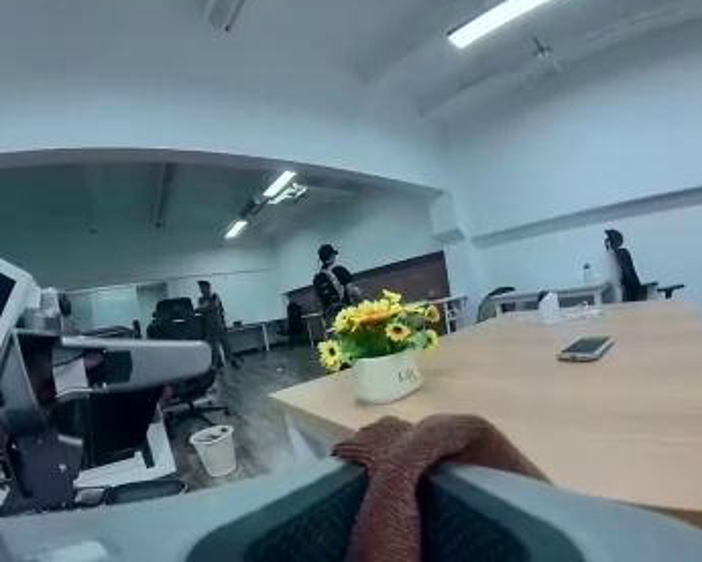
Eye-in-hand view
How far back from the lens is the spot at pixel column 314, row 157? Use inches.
102.3 in.
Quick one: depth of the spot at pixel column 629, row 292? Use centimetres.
186.5 cm.
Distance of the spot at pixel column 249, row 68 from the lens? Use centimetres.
230.4 cm.
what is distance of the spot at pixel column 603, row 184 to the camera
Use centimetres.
236.3 cm.
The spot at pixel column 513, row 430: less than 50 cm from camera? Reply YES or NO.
YES.
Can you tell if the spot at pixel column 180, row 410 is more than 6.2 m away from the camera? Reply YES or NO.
NO.
